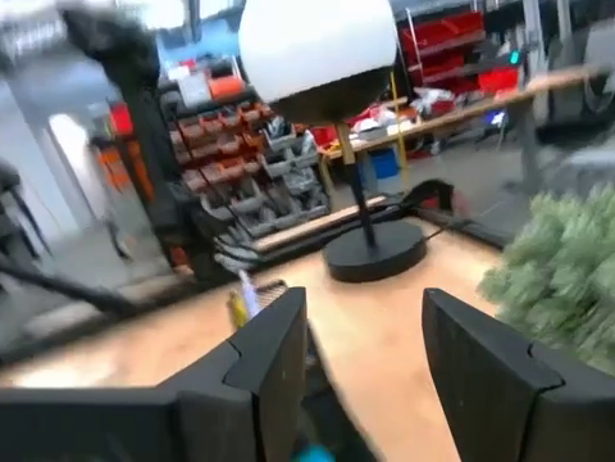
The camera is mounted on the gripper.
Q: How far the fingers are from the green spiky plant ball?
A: 0.158 meters in a straight line.
